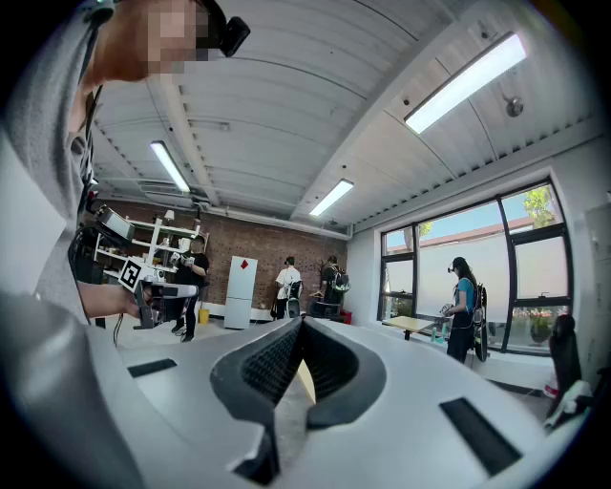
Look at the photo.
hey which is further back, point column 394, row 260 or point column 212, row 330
Point column 394, row 260
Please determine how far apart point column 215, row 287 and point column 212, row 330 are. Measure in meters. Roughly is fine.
1.0 m
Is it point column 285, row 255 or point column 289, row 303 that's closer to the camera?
Point column 289, row 303
